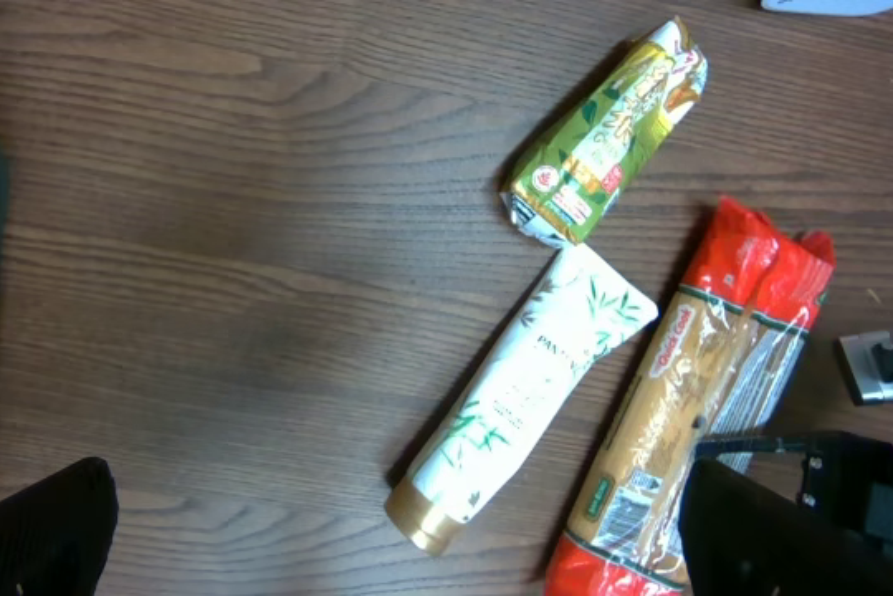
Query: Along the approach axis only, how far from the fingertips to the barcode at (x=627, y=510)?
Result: Roughly 18 centimeters.
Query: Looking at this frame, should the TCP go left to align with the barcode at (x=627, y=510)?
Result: No.
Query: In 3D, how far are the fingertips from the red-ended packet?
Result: Roughly 32 centimeters.
